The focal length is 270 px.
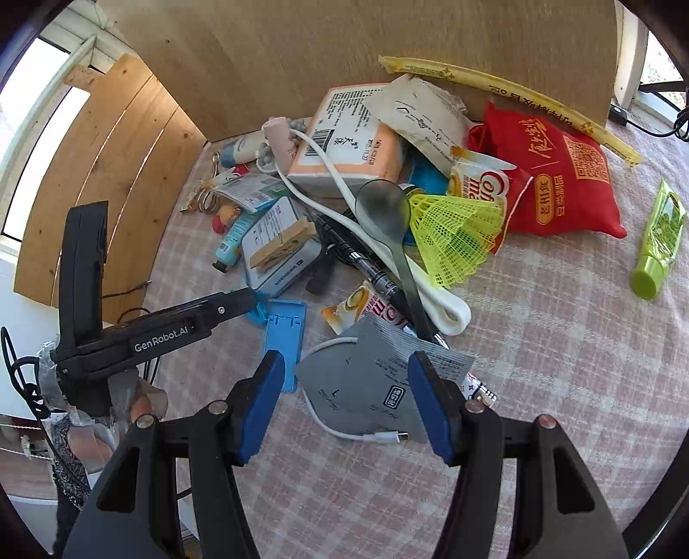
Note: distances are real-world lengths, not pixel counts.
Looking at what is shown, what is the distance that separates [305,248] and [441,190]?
11.3 centimetres

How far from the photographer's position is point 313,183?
198mm

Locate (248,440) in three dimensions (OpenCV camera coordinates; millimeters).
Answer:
(-29, 46, 67)

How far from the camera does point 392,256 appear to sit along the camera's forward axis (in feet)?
0.549

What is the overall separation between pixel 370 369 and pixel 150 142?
47.1 cm

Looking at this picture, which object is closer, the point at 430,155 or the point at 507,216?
the point at 507,216

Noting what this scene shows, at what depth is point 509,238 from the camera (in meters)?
0.161

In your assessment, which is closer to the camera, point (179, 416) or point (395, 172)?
point (395, 172)

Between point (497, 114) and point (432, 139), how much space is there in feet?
0.183

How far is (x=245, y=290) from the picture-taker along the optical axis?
194mm

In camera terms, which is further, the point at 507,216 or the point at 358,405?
the point at 358,405

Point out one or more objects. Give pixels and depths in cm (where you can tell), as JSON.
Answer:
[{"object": "red bag", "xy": [555, 171], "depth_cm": 11.6}, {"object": "white cable", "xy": [386, 437]}, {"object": "green tube", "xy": [659, 245]}, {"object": "grey mask packet", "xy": [370, 382], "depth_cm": 16.4}, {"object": "spoon", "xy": [387, 219], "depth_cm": 16.6}, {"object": "yellow shuttlecock", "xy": [456, 232]}]

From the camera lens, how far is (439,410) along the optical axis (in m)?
0.076

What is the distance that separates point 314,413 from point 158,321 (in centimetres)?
13.4

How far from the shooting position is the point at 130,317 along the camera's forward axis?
1.105 feet

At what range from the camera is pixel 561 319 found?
134mm

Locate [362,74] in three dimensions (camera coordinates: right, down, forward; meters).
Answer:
(0.016, -0.197, 0.186)

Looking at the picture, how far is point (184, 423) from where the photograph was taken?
67 millimetres
